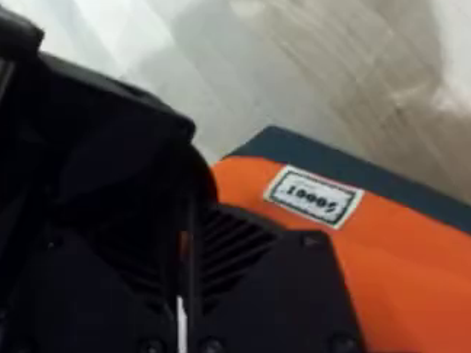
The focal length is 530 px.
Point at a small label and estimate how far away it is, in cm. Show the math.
Position in the image: (313, 196)
Edge pixels: (274, 181), (353, 211)
Apparent size = sqrt((353 - 274)^2 + (211 - 181)^2) = 85 px
Real size ≈ 3.5 cm
Depth = focal length * real size / apparent size = 530 * 3.5 / 85 = 21.8 cm
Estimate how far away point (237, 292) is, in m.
0.116
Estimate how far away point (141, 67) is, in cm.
33.9
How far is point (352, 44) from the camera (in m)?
0.252
